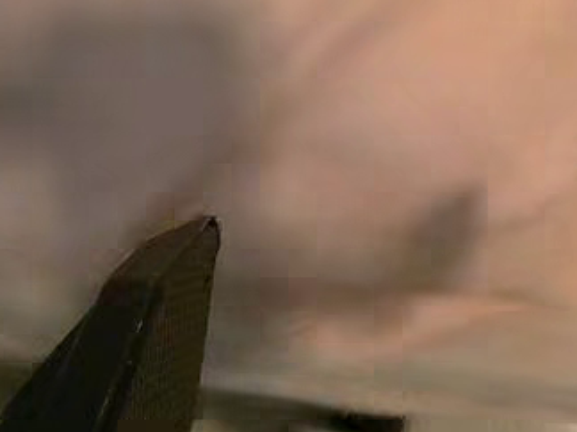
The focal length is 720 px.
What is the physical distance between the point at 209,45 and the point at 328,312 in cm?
7.5

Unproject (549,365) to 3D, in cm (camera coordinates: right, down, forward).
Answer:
(8.2, 4.7, 22.4)

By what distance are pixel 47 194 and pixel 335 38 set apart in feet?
0.232

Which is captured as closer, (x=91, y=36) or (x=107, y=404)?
(x=107, y=404)

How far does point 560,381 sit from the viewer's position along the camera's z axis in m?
0.226

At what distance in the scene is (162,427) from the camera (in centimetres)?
8.9

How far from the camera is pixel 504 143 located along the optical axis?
0.157m

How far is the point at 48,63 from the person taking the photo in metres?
0.149

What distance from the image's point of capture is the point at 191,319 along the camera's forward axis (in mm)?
102

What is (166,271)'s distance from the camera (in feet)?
0.301

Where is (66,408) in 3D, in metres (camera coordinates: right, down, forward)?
(-0.022, 0.019, 0.076)

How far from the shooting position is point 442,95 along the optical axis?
5.84 inches

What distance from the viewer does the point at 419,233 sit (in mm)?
163

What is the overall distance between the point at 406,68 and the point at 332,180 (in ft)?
0.091

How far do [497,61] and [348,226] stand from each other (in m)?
0.049

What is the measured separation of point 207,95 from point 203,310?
0.052 metres

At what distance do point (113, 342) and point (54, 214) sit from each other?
0.090 m

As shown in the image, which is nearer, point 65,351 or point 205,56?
point 65,351

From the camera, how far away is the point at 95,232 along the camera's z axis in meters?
0.164

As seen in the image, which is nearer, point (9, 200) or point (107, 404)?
point (107, 404)

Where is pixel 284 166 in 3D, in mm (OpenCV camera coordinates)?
(-1, -10, 148)
